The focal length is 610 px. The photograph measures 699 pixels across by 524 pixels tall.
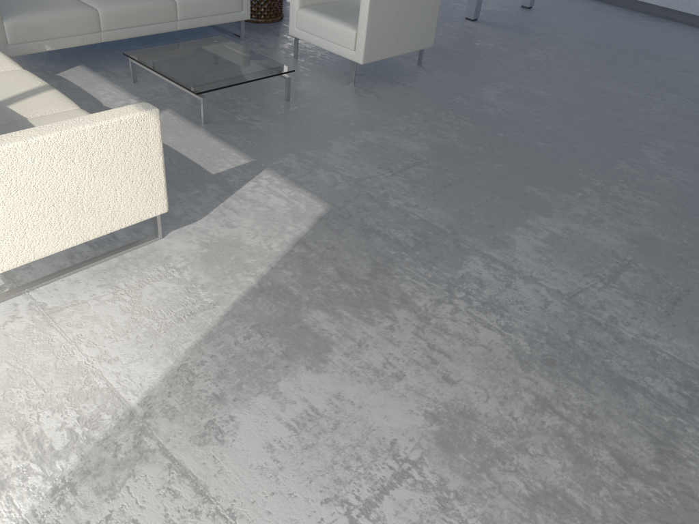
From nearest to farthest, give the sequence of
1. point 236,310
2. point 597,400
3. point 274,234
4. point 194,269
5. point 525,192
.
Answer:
point 597,400, point 236,310, point 194,269, point 274,234, point 525,192

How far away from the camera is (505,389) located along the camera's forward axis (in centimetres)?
204

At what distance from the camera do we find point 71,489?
1.60 metres

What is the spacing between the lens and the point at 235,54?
3898mm

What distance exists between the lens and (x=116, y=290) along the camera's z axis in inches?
88.4

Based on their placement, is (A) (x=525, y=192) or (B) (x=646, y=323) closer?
(B) (x=646, y=323)

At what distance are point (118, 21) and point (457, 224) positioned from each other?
2671 mm

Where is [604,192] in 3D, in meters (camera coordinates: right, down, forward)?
(1.38, -0.38, 3.28)

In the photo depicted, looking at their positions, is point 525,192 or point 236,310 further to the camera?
point 525,192

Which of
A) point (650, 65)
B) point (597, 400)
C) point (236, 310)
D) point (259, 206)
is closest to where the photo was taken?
point (597, 400)

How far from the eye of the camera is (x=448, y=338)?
221cm

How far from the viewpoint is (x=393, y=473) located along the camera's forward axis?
1732 millimetres

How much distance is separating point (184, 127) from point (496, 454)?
248 cm

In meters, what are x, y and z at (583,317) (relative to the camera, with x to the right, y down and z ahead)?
(0.92, 0.22, 2.39)

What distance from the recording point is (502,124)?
3.90m

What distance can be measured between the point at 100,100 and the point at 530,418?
301cm

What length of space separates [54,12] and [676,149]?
155 inches

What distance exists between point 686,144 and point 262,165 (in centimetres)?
278

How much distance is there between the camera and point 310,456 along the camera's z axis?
5.75 feet

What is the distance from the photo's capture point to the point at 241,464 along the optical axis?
171 cm

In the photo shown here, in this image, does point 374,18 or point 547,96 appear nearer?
point 374,18

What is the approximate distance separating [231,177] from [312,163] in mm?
454

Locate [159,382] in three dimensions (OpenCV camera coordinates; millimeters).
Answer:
(-601, 381, 1915)
